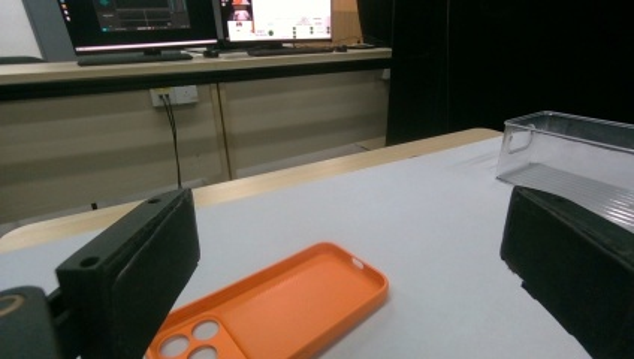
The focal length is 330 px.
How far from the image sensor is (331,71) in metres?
1.22

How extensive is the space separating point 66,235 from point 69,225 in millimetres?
22

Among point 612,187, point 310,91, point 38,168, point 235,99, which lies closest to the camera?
point 612,187

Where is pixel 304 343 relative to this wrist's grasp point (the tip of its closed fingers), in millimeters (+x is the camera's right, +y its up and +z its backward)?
(-17, -87, -74)

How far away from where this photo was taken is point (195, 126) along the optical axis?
1.38m

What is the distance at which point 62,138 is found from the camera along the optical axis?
1146 mm

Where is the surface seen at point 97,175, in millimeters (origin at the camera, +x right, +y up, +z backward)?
(-848, 16, -1244)

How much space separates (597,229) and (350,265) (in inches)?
8.09

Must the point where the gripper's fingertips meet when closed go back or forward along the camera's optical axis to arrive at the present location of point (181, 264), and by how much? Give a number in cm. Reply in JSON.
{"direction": "back", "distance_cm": 3.2}

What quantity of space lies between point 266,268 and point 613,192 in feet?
1.14

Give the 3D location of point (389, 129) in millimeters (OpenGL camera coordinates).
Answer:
(337, 237, -1523)

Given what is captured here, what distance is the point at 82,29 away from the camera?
1.37 m

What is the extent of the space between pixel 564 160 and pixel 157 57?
5.203 feet

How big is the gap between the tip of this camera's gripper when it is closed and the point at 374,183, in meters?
0.30

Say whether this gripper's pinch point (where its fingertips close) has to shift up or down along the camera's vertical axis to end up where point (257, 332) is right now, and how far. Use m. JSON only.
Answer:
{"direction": "down", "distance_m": 0.090}

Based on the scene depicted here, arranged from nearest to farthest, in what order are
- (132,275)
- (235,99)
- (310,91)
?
(132,275) < (235,99) < (310,91)

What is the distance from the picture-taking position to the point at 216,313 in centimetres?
21.8

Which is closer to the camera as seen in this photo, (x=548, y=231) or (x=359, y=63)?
(x=548, y=231)

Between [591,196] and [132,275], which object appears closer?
[132,275]

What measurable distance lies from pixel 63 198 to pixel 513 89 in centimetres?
173.2

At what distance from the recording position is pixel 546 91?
43.41 inches

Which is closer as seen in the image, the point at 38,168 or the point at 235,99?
the point at 38,168

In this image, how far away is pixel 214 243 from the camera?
29.8cm

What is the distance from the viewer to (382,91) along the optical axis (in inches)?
73.14

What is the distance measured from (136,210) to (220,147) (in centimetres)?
145.4

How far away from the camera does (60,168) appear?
117.2 centimetres

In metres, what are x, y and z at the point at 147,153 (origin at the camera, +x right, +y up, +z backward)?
(-0.688, 0.107, -1.305)
